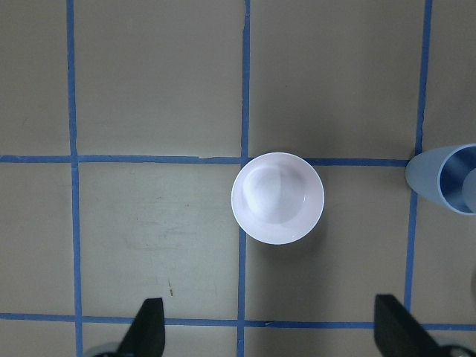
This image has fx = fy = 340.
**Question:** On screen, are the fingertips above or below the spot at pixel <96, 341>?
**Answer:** In the shot, the fingertips are above the spot at pixel <96, 341>.

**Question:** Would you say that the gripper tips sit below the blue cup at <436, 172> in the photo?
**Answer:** Yes.

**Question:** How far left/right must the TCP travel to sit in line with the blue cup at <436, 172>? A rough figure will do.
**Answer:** Something like 8 inches to the right.

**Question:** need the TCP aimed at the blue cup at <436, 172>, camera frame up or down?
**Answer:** Up, in the image.

